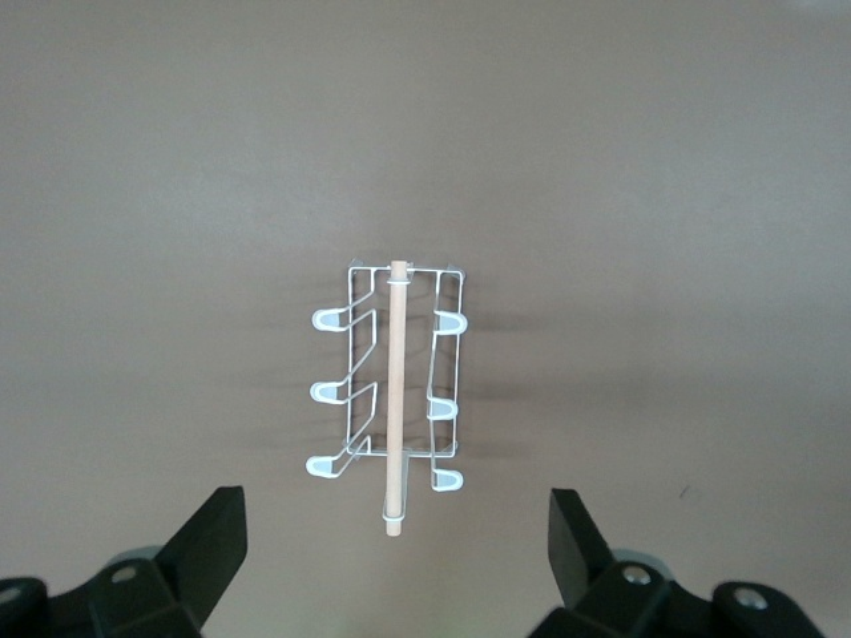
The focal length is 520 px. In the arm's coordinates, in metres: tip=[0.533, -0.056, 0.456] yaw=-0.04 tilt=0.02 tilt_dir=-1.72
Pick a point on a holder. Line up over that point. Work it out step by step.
Holder: at (394, 399)
Spot straight below the gripper: (422, 336)
Gap right in the image ≈ -0.023 m
Gap up in the image ≈ -0.033 m
Image right, in the arm's axes = (cos(yaw), sin(yaw)) = (cos(-0.04), sin(-0.04)) = (0.999, -0.040)
Image up, in the arm's axes = (-sin(yaw), cos(yaw)) = (0.040, 0.999)
Move = gap right × image right + gap up × image up = -0.023 × (0.999, -0.040) + (-0.033) × (0.040, 0.999) = (-0.024, -0.032) m
New position = tip + move = (0.533, -0.056) + (-0.024, -0.032) = (0.509, -0.088) m
Length of the move = √((-0.024)² + (-0.032)²) = 0.040 m
Lined up already (within 0.02 m)? 0.040 ≥ 0.02, so no
